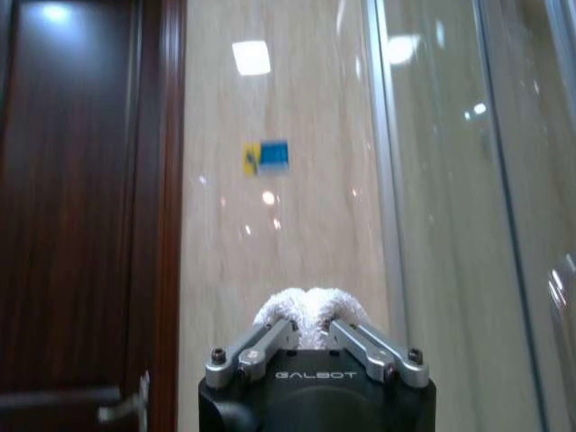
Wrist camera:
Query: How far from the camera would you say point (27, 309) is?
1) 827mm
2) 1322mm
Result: 1)
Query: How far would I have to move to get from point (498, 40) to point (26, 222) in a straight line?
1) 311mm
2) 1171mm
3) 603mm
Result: 2)
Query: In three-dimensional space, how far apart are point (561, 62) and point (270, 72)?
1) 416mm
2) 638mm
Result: 2)
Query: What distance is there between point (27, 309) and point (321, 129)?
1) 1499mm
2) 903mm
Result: 2)
